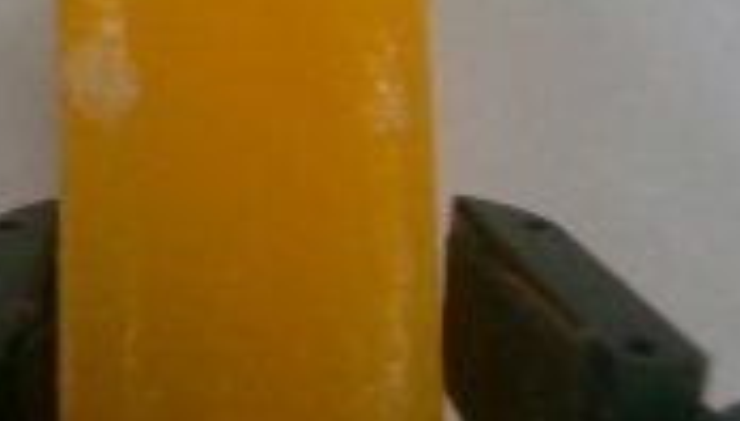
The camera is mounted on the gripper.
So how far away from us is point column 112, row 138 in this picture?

6.8cm

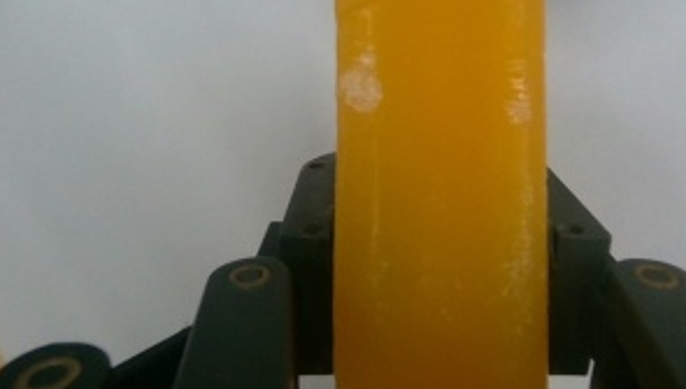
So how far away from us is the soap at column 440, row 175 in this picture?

7.0cm

